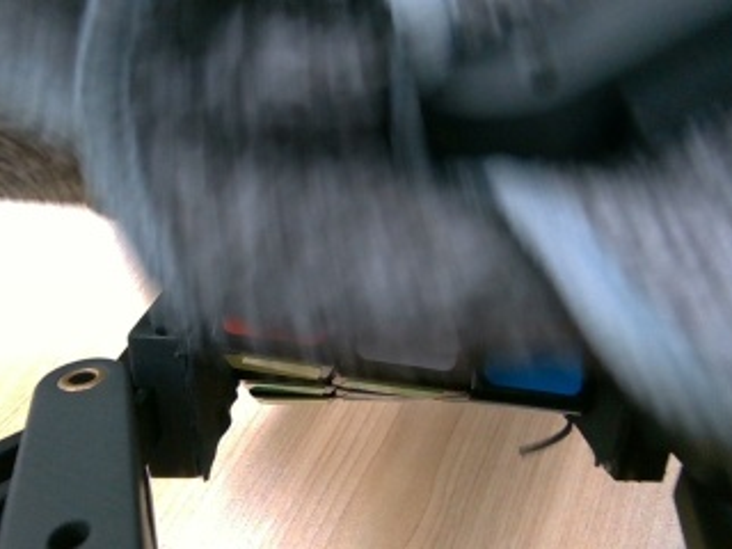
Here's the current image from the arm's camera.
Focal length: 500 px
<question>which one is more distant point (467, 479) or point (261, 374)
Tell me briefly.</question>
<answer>From the camera's viewpoint, the farther of point (467, 479) and point (261, 374) is point (467, 479).</answer>
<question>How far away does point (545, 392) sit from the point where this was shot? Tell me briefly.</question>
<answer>The z-distance from the camera to point (545, 392) is 3.3 inches.</answer>
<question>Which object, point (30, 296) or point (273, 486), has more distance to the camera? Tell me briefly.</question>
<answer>Of point (30, 296) and point (273, 486), the one sitting further away is point (30, 296).</answer>
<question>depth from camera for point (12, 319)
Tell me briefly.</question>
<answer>Point (12, 319) lies at roughly 8.6 inches from the camera.</answer>
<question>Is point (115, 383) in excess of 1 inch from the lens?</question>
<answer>Yes</answer>
